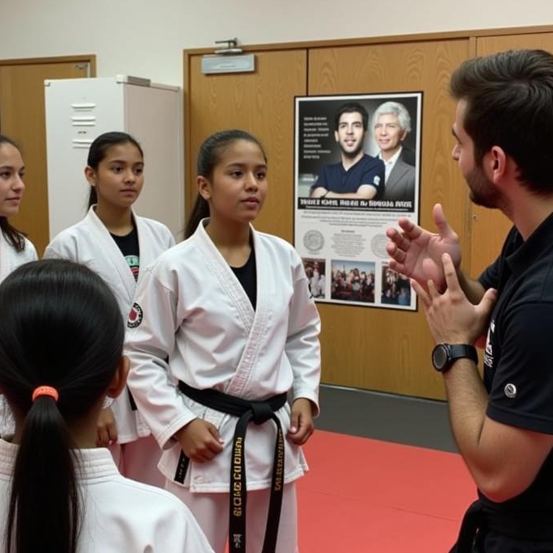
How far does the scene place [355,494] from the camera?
11.7 ft

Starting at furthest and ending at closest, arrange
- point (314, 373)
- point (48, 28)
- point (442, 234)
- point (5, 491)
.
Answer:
point (48, 28) → point (314, 373) → point (442, 234) → point (5, 491)

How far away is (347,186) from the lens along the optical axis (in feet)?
16.5

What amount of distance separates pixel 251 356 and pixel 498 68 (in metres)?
1.00

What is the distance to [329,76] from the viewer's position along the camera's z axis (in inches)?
197

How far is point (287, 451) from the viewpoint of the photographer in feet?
6.92

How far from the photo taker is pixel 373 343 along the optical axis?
5.10m

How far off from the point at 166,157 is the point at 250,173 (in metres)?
3.36

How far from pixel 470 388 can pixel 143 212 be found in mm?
4110

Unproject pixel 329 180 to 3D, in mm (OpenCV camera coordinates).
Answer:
(339, -615, 5089)

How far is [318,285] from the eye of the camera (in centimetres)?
525

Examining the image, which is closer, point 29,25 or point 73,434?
point 73,434

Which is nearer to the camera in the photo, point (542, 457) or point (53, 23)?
point (542, 457)

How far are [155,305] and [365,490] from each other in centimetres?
190

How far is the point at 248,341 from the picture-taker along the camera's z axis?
205 centimetres

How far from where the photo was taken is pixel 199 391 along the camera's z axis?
2.05 metres

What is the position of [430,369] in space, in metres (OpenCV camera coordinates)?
(0.95, 0.58, 4.94)

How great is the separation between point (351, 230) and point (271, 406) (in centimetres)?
310

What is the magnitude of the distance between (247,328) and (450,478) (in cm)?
205

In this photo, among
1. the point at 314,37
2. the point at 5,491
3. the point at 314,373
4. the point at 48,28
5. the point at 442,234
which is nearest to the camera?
the point at 5,491

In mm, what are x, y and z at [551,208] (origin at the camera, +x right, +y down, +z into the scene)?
(464, -114, 1350)

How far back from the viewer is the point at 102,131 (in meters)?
5.09

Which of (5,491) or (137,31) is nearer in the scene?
(5,491)
